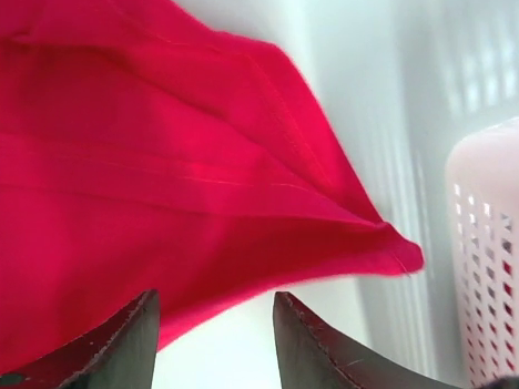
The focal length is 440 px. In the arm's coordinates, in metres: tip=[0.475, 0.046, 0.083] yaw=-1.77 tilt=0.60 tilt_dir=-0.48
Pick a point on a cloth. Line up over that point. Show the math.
Cloth: pixel (81, 180)
Going straight down, the gripper lands at: (192, 242)
Gap right in the picture ≈ -0.049 m
Gap up in the picture ≈ 0.033 m
Picture right, in the arm's axes = (cos(yaw), sin(yaw)) = (cos(-1.77), sin(-1.77)) = (-0.198, -0.980)
Picture up, in the arm's axes = (-sin(yaw), cos(yaw)) = (0.980, -0.198)
Move = gap right · picture right + gap up · picture up = -0.049 · (-0.198, -0.980) + 0.033 · (0.980, -0.198) = (0.042, 0.041) m
Goal = tip + move = (0.475, 0.046) + (0.042, 0.041) = (0.517, 0.087) m
Distance to move = √(0.042² + 0.041²) = 0.059 m
Lined up before the move (within 0.02 m)? 0.059 ≥ 0.02, so no
